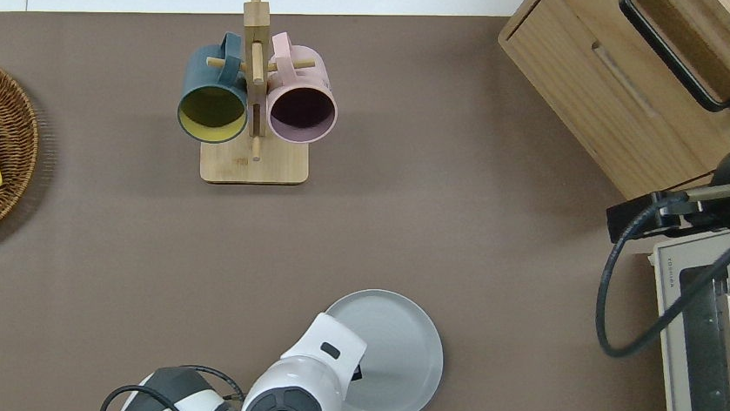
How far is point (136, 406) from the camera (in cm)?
54.2
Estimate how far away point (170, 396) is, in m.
0.551
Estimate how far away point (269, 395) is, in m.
0.502
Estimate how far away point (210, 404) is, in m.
0.565
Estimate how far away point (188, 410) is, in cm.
54.9
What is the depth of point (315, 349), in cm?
63.9
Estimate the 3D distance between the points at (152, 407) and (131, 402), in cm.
2.1
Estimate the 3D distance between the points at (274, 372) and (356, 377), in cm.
24.4
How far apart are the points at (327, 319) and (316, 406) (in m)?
0.158
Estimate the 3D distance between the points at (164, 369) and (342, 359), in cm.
18.6
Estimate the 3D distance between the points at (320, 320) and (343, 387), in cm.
7.4
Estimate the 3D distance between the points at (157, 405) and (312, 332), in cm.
18.4
